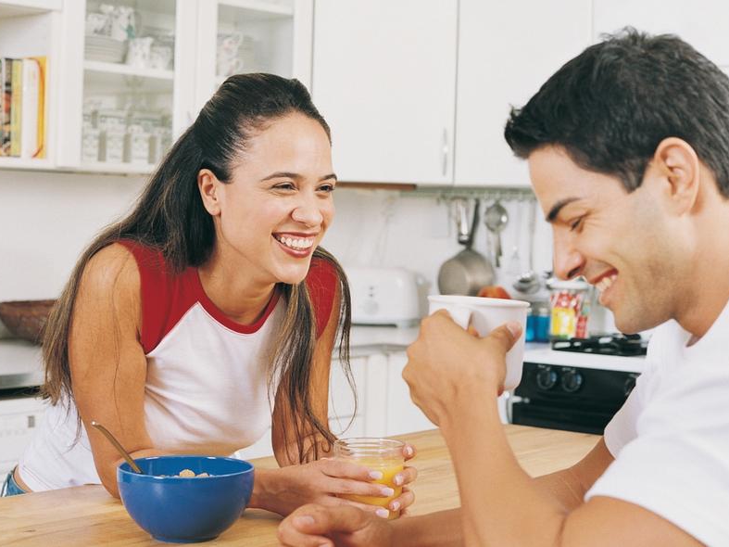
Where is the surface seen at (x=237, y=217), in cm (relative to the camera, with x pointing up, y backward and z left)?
(9, -186, 21)

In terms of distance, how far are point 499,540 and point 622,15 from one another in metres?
2.91

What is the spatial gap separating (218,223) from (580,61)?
93 centimetres

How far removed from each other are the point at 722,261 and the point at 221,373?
1.02 meters

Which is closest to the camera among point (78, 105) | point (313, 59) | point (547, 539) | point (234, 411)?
point (547, 539)

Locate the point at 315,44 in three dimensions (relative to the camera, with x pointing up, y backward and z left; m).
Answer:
(0.81, -3.97, 0.17)

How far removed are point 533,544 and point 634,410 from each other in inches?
15.4

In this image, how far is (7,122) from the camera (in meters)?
3.22

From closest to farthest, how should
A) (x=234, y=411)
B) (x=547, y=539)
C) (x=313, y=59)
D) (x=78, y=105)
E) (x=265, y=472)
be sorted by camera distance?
(x=547, y=539)
(x=265, y=472)
(x=234, y=411)
(x=78, y=105)
(x=313, y=59)

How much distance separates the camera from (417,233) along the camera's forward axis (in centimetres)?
467

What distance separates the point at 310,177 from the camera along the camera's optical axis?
1.85 m

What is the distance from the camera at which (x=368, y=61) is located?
13.2 ft

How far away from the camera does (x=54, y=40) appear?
3.27 metres

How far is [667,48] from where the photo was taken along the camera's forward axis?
3.57 feet

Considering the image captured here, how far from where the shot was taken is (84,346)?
5.59 feet

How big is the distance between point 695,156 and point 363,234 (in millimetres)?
3720

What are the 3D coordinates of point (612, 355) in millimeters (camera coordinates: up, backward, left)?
(-251, -3464, -758)

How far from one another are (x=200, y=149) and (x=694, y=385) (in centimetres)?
112

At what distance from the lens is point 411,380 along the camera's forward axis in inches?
49.4

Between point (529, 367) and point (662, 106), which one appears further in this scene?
point (529, 367)

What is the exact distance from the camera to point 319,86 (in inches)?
156

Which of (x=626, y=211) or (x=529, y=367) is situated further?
(x=529, y=367)

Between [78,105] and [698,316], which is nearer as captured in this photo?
[698,316]
